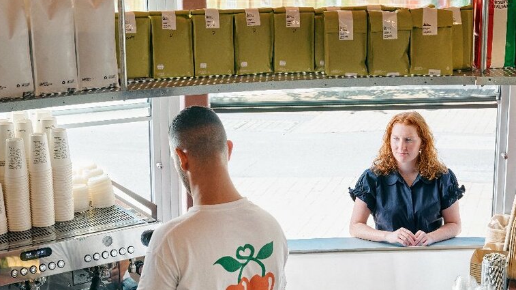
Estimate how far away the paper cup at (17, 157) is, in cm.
243.6
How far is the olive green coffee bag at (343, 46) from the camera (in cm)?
288.3
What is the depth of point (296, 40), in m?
2.893
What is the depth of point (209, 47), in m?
2.848
